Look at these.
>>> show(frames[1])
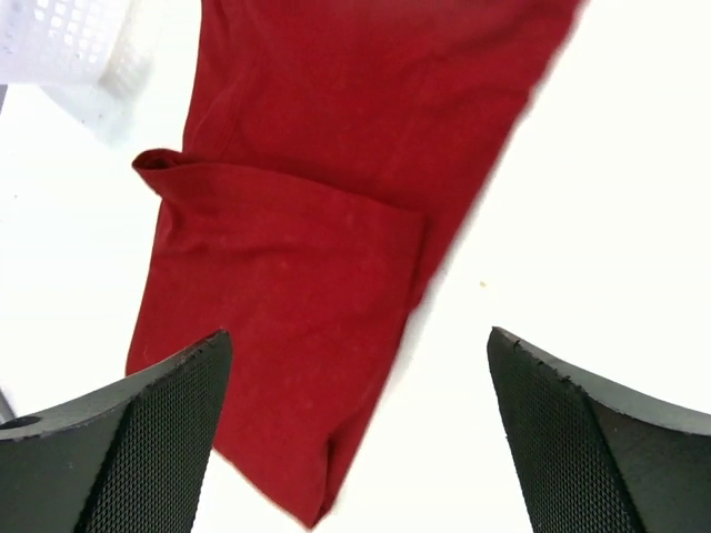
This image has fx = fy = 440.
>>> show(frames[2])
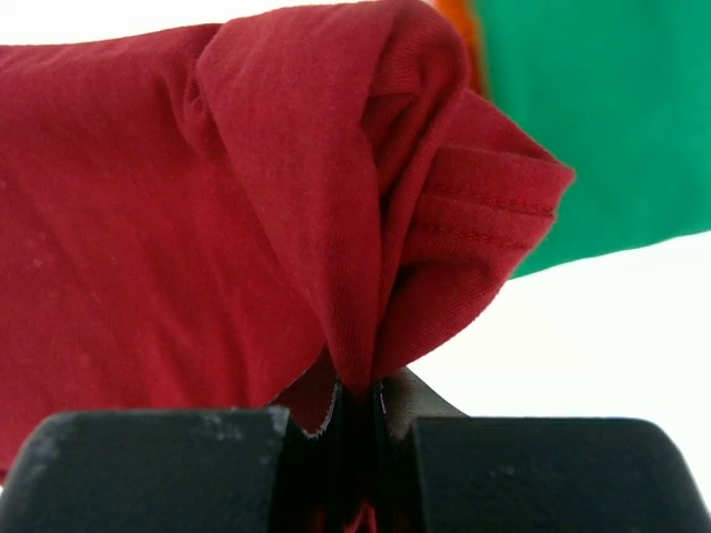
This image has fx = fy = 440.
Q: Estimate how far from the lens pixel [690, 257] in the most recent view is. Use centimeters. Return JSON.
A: {"answer_cm": 29.8}
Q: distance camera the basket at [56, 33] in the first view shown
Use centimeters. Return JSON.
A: {"answer_cm": 36.0}
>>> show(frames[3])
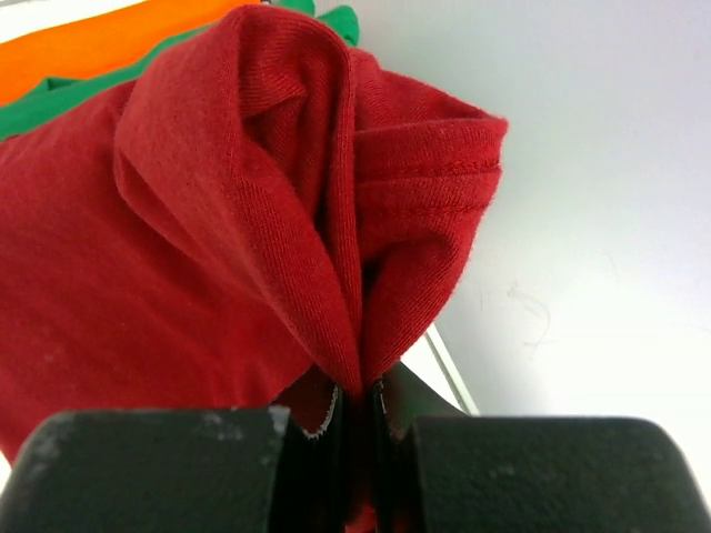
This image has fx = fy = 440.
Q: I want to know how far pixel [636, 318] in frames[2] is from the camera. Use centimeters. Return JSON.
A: {"answer_cm": 30.2}
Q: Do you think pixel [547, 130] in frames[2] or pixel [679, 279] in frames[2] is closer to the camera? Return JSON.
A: {"answer": "pixel [547, 130] in frames[2]"}
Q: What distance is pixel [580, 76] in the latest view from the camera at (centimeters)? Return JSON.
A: {"answer_cm": 22.5}
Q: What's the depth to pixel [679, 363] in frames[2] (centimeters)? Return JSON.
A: {"answer_cm": 32.5}
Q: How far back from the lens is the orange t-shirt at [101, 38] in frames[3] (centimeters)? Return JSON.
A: {"answer_cm": 23.3}
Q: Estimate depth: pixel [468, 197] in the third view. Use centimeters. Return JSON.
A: {"answer_cm": 9.5}
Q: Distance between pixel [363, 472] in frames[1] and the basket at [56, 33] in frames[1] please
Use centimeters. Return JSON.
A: {"answer_cm": 42.7}
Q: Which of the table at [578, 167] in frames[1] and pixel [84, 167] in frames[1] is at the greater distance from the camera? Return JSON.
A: {"answer": "pixel [84, 167] in frames[1]"}
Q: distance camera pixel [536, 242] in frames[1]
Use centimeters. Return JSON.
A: {"answer_cm": 23.5}
